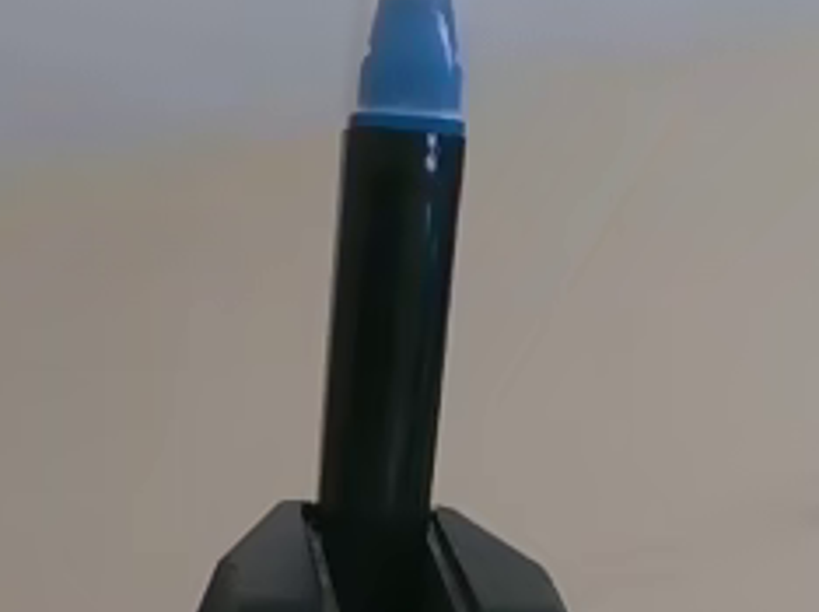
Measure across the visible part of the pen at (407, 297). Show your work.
Actual size ≈ 1.0 cm
Edge pixels: (335, 292), (447, 301)
Apparent size = sqrt((447 - 335)^2 + (301 - 292)^2) = 112 px
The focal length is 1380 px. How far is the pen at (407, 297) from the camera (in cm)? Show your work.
Distance = focal length * actual size / apparent size = 1380 * 1.0 / 112 = 12.3 cm
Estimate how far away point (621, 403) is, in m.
0.526
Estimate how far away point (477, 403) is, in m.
0.547
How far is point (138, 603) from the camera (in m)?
0.467
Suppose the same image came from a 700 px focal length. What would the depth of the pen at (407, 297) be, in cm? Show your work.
Distance = focal length * actual size / apparent size = 700 * 1.0 / 112 = 6.2 cm
